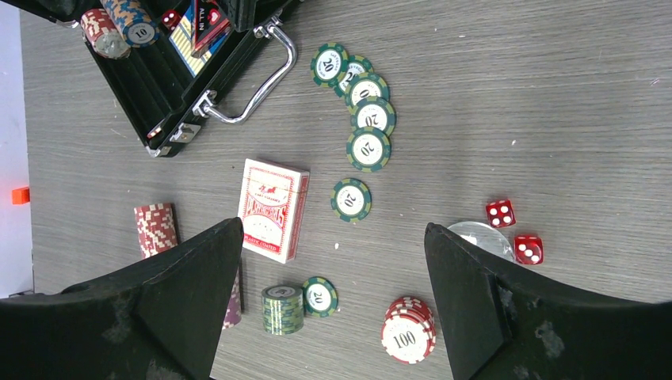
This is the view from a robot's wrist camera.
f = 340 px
How far forward along the tool axis does the red chip roll at (157, 237) sit relative to the gripper's fingertips? About 126 mm.
What's the left-right separation from the fingertips to the case handle at (267, 31)? Left: 61 mm.
Which is closer to the hand's fingertips, the purple chip roll at (234, 318) or the red die at (528, 243)? The red die.
How far is the red chip roll at (157, 237) laterally from where the fingertips are? Left: 206 mm.
